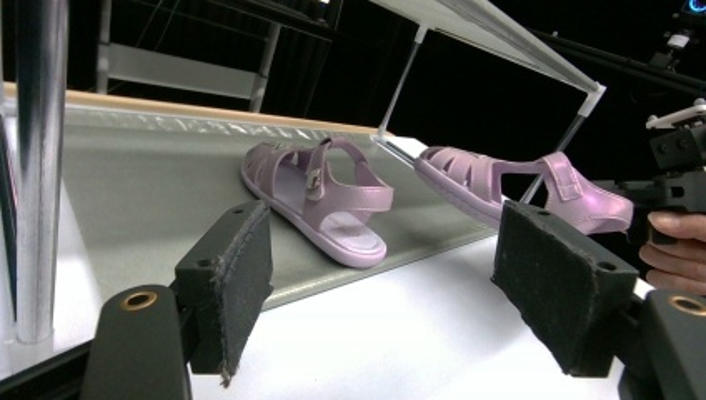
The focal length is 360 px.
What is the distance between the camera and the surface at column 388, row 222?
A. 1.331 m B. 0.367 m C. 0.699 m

B. 0.367 m

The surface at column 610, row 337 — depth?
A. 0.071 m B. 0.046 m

A. 0.071 m

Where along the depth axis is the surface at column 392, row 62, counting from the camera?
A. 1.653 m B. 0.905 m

A. 1.653 m

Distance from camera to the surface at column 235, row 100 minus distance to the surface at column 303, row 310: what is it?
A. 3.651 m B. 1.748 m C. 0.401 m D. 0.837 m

B. 1.748 m

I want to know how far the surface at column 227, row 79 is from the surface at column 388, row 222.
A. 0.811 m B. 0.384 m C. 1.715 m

C. 1.715 m

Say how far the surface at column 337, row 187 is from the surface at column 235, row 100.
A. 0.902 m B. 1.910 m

B. 1.910 m

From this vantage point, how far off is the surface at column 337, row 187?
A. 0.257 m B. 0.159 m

A. 0.257 m

